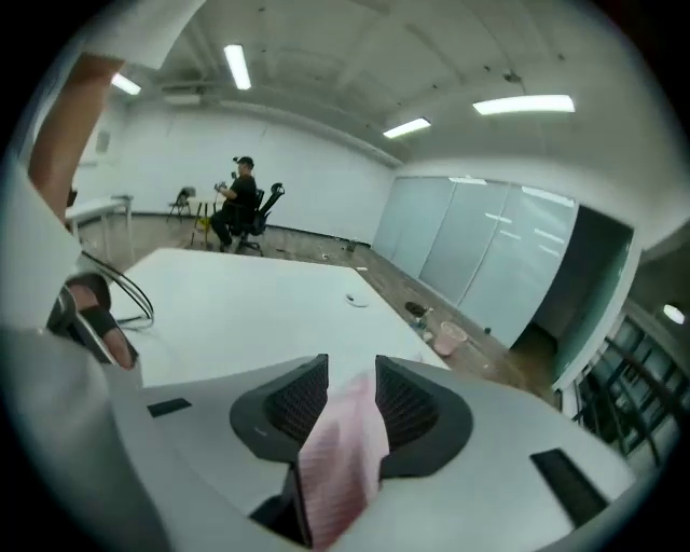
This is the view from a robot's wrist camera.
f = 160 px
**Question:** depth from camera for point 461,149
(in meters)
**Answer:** 2.11

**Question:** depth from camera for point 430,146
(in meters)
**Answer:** 2.43

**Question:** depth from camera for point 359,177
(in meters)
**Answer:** 3.44

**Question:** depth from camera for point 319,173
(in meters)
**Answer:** 3.33

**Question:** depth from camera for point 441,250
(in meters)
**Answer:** 2.65

